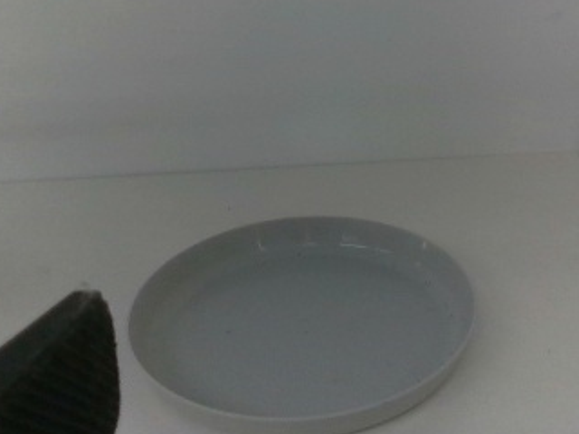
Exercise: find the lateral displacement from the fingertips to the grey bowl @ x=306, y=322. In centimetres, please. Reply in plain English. From here, 1.7cm left.
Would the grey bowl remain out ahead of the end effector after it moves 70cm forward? No.
